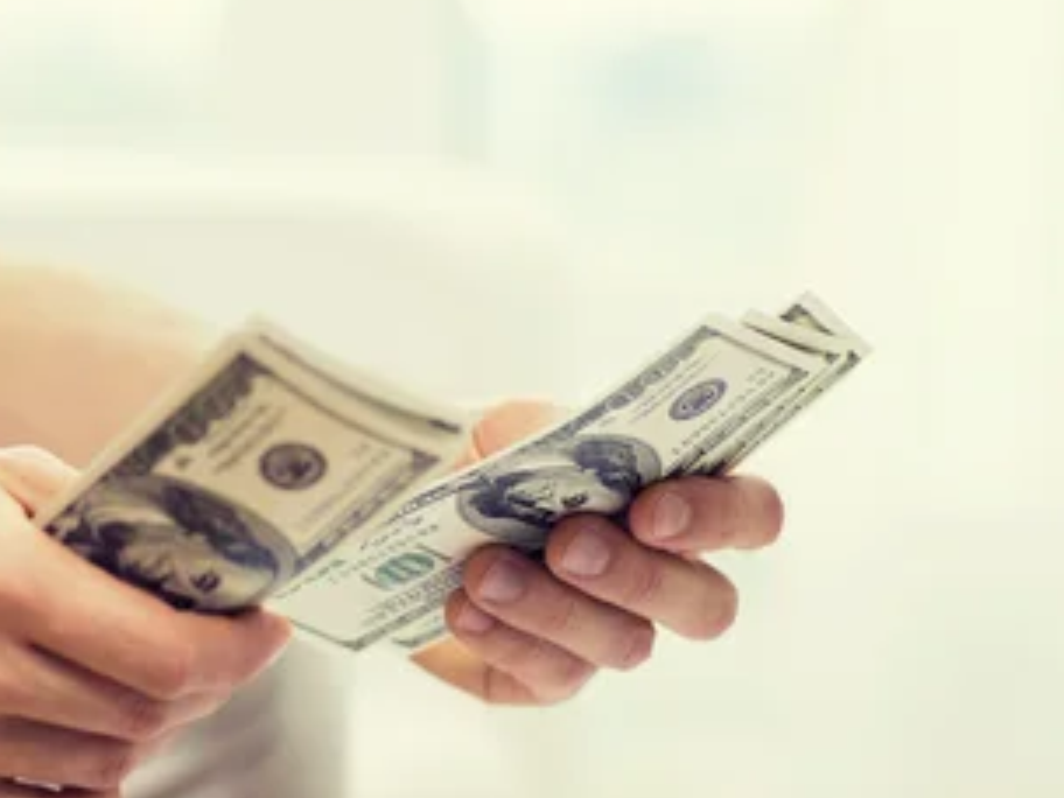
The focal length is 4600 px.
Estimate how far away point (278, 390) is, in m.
0.963
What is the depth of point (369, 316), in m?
1.681
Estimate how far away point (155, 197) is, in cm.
169.6
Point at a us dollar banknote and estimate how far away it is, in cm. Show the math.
Pixel: (554, 484)
Edges: (302, 624), (813, 351)
Span in the image = √((813 - 302)² + (624 - 351)²) = 579 px
Actual span ≈ 13.7 cm
Depth = focal length · actual span / span in the image = 4600 · 13.7 / 579 = 108.8 cm
